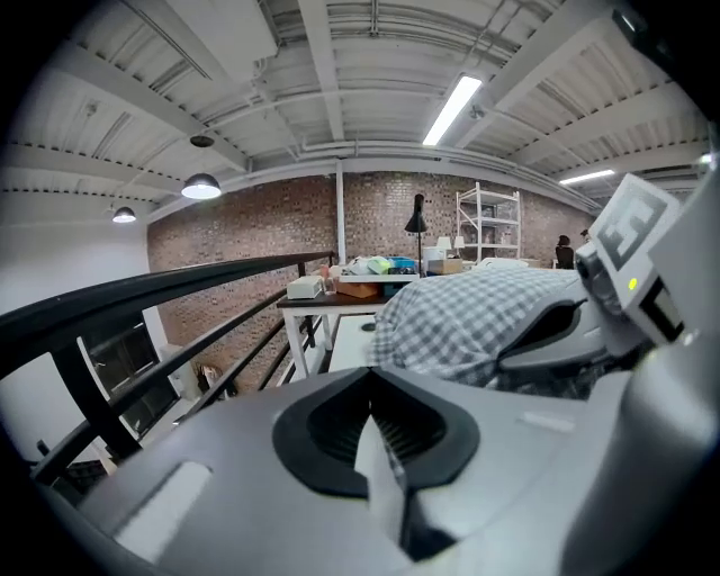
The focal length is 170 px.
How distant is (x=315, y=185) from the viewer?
2.732 metres

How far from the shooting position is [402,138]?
2395 millimetres

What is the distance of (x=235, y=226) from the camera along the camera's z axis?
9.337 ft

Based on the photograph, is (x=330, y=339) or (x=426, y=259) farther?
(x=330, y=339)

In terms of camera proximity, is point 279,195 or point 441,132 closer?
point 441,132

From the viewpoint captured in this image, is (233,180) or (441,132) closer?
(441,132)

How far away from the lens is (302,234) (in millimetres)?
2896

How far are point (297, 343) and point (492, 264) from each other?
1512mm

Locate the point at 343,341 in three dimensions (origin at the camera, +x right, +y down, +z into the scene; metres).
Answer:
(-0.053, 0.145, 0.412)

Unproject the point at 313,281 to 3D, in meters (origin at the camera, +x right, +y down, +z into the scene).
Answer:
(-0.274, -0.011, 0.884)

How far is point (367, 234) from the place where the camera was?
2.907 m

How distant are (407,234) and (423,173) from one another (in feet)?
3.896

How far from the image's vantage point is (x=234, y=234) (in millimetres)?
2874

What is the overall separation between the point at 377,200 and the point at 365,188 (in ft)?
1.025

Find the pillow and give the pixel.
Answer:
(473, 321)

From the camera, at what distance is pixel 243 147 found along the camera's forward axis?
215.5cm

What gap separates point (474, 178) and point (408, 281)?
3.358 meters

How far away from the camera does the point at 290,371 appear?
1.111 metres
